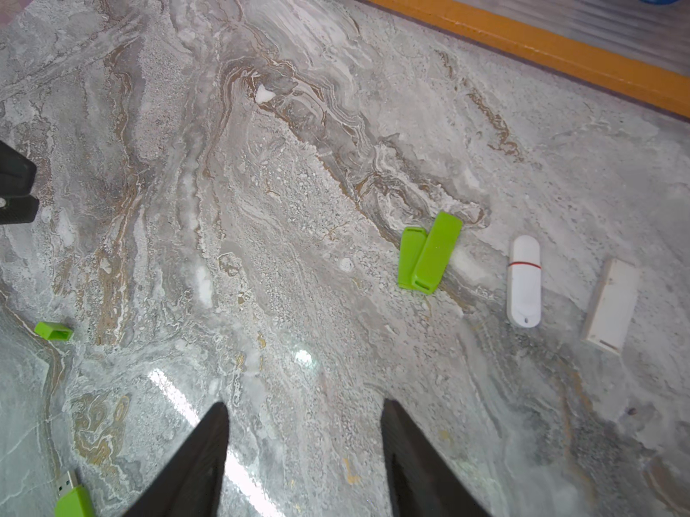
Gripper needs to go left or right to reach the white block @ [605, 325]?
right
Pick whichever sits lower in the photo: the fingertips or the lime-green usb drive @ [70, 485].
the lime-green usb drive @ [70, 485]
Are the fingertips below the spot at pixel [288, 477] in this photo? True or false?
false
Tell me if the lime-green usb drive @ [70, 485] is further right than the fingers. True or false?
false
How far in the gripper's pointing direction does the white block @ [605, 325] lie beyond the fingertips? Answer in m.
roughly 0.079 meters
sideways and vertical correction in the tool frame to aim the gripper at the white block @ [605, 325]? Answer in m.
right: 0.184 meters and down: 0.028 meters
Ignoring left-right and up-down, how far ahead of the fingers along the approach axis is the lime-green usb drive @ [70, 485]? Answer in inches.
roughly 1.9 inches
